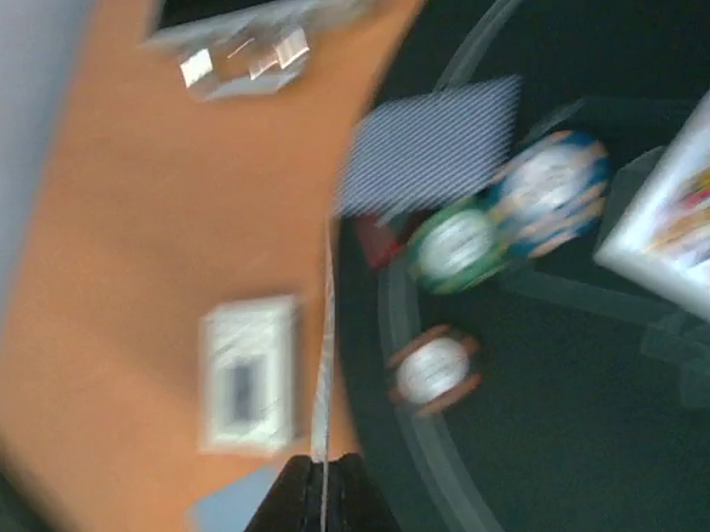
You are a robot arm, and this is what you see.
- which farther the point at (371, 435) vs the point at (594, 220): the point at (371, 435)
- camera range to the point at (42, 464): 489mm
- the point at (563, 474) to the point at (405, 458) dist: 79mm
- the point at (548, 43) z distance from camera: 284mm
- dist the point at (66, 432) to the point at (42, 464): 49mm
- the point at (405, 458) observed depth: 291mm
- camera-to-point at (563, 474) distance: 248mm
